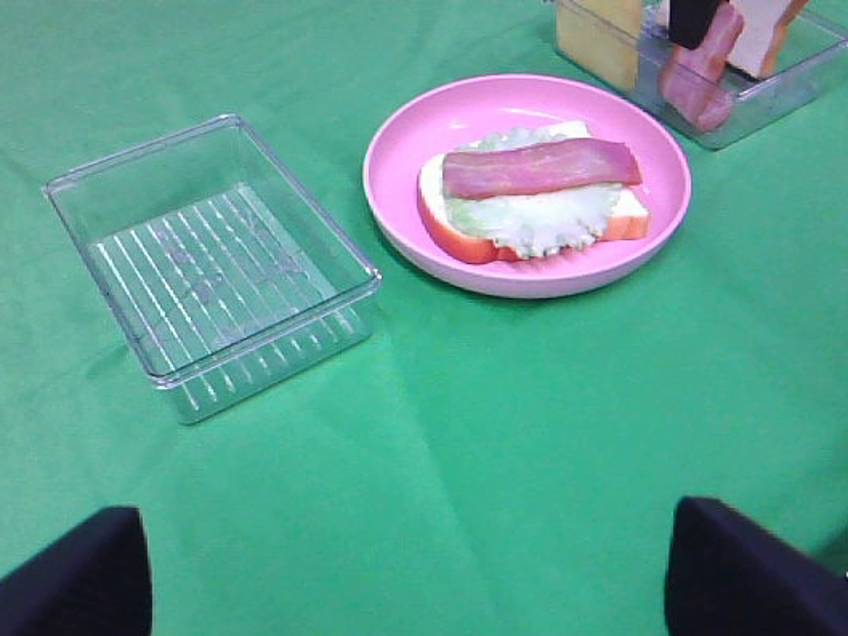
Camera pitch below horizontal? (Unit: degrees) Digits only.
48
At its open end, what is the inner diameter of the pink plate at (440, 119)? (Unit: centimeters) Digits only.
20.0
